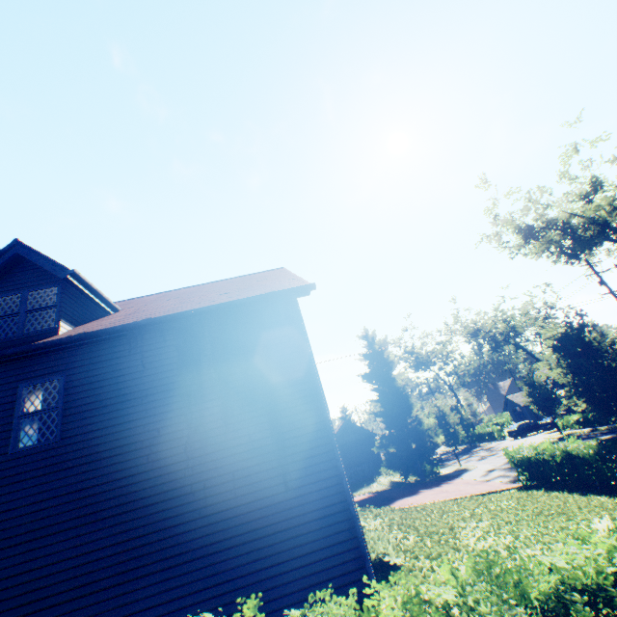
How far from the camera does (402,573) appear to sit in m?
3.64

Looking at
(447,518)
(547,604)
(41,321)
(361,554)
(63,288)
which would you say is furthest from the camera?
(447,518)

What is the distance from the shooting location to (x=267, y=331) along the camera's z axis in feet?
27.5

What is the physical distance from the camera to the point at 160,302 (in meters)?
11.2

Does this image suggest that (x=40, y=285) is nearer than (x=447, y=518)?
Yes

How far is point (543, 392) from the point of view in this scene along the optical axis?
30672 millimetres

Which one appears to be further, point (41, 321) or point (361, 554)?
point (41, 321)

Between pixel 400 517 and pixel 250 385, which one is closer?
pixel 250 385

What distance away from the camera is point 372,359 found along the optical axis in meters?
30.8

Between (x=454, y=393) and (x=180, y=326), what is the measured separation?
59.5 meters

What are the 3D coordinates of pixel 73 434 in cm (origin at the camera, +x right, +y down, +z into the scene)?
(-539, 289, 709)

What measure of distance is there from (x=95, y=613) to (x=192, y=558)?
182 cm

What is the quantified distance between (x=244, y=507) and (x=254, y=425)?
1.63 m

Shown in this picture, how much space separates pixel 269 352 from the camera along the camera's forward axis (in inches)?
319

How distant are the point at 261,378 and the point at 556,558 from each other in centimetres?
595

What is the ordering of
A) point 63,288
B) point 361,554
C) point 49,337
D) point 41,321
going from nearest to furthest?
point 361,554, point 49,337, point 63,288, point 41,321

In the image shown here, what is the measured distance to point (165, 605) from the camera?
5785mm

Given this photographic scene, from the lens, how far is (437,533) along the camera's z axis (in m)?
8.62

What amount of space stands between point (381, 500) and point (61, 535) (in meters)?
18.2

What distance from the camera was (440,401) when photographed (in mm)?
31312

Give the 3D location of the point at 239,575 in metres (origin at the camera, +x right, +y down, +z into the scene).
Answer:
(-1.34, 5.20, 6.02)

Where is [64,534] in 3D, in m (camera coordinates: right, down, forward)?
(-4.94, 4.57, 6.24)

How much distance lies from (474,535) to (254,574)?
6634 millimetres
